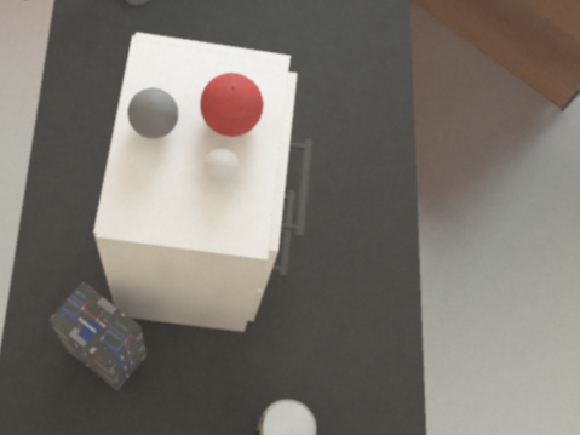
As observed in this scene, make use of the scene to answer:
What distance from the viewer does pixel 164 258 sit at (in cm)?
91.2

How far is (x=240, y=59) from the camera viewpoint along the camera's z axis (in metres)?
0.97

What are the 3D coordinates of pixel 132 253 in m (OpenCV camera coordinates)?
(-0.177, 0.041, 0.906)

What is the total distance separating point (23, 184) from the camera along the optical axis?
2042 mm

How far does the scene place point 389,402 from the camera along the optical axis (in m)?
1.19

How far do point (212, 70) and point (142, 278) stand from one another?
0.873ft

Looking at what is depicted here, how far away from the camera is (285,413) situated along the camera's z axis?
41.48 inches

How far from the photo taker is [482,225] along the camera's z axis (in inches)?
85.27

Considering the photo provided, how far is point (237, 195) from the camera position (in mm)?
903

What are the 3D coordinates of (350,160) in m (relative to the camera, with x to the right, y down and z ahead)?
(0.099, -0.093, 1.323)

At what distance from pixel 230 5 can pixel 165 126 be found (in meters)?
0.59

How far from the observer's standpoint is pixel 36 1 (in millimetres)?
2239

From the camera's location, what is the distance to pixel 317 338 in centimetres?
120.8

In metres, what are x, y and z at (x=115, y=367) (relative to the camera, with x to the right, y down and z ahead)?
(-0.222, 0.191, 1.028)

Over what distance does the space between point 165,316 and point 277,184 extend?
0.34 meters

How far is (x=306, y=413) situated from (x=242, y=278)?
0.746ft

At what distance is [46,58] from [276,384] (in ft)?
2.12
